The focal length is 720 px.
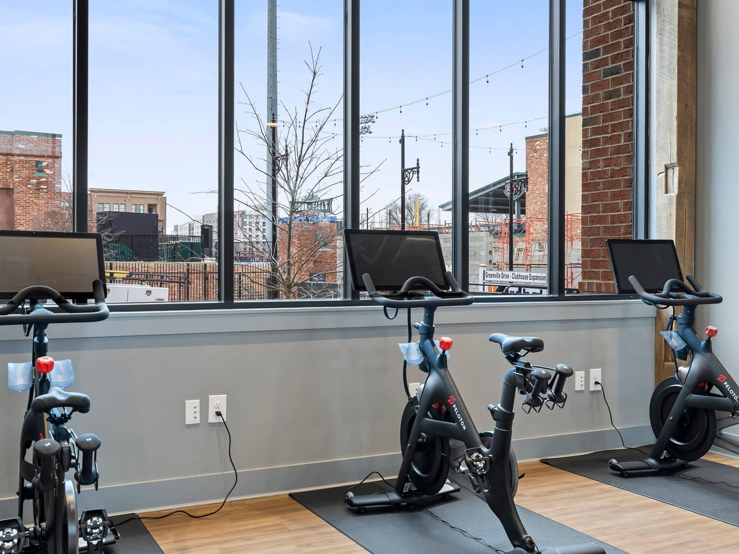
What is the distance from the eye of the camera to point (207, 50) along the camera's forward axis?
3.38m

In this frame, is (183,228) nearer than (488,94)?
Yes

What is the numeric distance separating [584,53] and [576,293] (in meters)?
1.47

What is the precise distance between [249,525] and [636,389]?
249 centimetres

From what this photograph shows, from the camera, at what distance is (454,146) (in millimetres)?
3941

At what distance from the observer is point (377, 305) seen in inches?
141

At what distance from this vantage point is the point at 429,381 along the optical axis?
9.83 feet

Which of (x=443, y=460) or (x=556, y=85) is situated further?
(x=556, y=85)

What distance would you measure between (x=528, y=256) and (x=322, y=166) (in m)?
1.36

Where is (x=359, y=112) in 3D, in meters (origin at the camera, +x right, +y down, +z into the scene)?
(-0.05, -0.84, 3.68)

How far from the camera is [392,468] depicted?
361 centimetres

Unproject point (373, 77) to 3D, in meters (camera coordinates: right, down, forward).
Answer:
(0.02, -1.03, 3.72)

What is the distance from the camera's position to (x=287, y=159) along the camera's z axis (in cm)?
357

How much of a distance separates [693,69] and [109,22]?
128 inches

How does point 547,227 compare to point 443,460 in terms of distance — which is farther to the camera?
point 547,227

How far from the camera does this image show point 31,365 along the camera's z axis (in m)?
2.45

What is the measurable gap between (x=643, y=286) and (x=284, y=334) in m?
1.87

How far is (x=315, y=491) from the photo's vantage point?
3.38m

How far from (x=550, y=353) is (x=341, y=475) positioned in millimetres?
1356

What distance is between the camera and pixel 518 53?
13.5 feet

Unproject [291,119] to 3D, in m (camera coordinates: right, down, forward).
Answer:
(-0.39, -0.78, 3.56)
